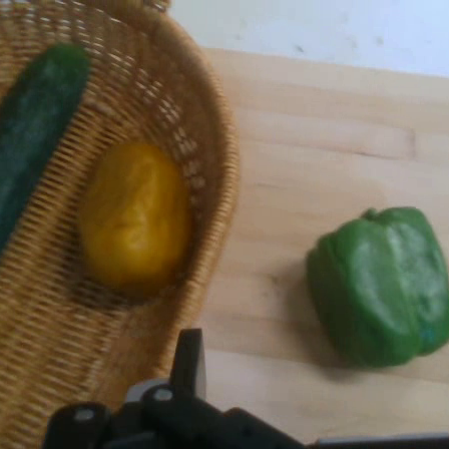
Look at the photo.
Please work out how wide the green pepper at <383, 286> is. 76 millimetres.
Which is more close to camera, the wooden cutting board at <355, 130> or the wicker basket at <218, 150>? The wicker basket.
